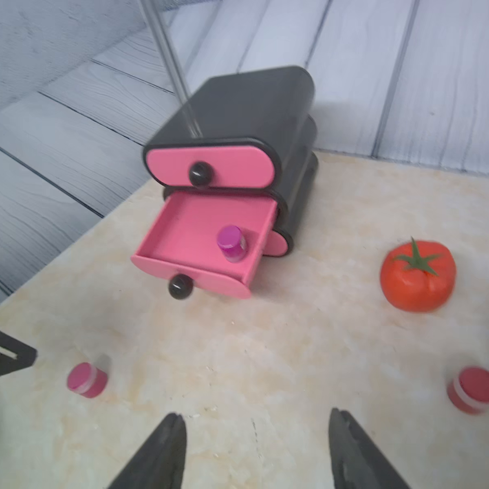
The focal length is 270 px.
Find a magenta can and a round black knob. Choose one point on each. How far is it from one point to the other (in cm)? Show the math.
Magenta can: at (232, 245), depth ≈ 31.6 cm
Round black knob: at (180, 284), depth ≈ 32.1 cm
Gap across the image ≈ 7.4 cm
Depth gap = 32.1 - 31.6 = 0.5 cm
Straight-line distance = √(gap across the image² + depth gap²) = √(7.4² + 0.5²) = 7.4 cm
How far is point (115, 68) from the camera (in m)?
0.597
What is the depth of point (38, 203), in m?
0.556
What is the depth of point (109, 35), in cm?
57.4
